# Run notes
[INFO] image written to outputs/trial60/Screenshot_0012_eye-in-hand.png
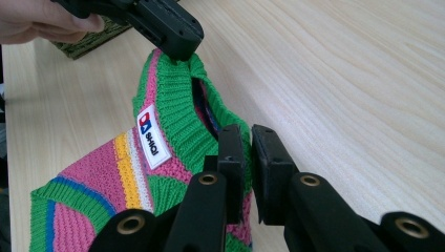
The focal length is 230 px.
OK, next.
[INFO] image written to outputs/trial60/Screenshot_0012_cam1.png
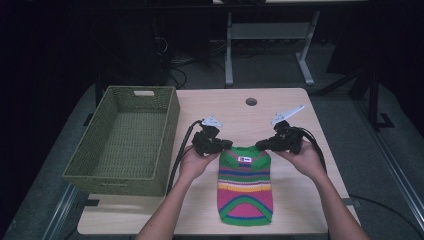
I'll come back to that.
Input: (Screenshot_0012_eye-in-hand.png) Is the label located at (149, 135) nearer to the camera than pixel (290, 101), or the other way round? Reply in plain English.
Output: Between pixel (290, 101) and the label located at (149, 135), the lens is nearest to the label located at (149, 135).
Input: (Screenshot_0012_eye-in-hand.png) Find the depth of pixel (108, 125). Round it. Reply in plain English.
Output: Pixel (108, 125) appears at a camera distance of 26 cm.
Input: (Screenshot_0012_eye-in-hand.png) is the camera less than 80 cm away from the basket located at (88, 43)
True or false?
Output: true
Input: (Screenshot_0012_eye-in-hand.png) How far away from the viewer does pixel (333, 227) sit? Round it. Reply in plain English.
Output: Pixel (333, 227) is at a depth of 5 cm.
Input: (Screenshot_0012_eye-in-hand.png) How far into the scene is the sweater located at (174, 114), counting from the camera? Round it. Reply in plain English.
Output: Seen from the camera, the sweater located at (174, 114) lies at a depth of 13 cm.
